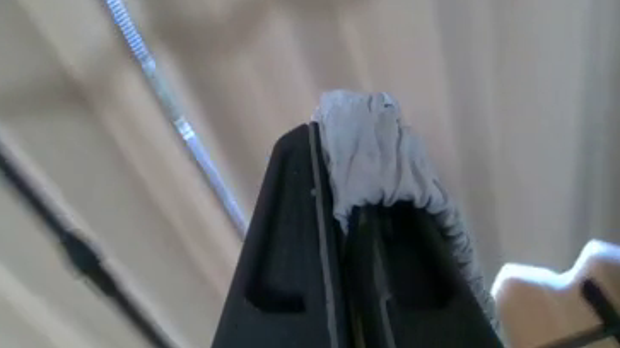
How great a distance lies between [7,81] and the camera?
0.73 m

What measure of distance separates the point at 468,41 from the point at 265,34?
319 mm

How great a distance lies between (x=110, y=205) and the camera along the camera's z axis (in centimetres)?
91.4

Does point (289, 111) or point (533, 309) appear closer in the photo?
point (289, 111)

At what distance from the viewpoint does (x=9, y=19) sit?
70.3 centimetres

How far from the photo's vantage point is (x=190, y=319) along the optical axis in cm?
115.9

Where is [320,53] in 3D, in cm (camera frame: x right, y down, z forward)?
(1.4, -17.6, 80.7)

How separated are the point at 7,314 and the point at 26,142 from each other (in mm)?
489

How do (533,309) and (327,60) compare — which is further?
(533,309)

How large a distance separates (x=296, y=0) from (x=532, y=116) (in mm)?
479

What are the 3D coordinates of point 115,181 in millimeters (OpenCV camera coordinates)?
(-320, 12, 899)

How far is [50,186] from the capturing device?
83.5 centimetres

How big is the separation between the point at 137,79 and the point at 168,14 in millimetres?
102

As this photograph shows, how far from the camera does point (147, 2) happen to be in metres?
0.69

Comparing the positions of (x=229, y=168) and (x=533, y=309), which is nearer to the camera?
(x=229, y=168)

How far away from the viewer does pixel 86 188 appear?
0.87 meters

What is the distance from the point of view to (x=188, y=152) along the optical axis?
84.9 cm

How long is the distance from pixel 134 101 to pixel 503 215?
0.78 m

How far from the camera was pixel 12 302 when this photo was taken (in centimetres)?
106.4

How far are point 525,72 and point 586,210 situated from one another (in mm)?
409

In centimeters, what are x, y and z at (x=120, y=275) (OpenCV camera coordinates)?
(-34.4, 18.4, 99.3)
